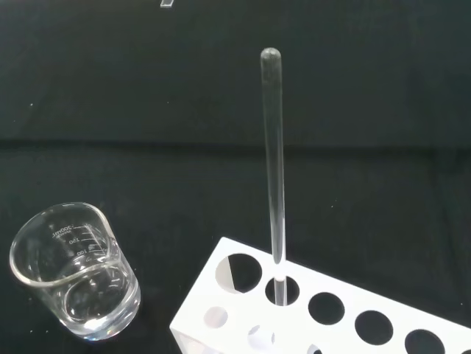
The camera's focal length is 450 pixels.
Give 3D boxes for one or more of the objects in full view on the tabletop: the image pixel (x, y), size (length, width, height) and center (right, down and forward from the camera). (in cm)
- clear glass beaker: [69, 255], [6.7, 6.4, 9.8], [-11.5, 7.6, 34.4] cm

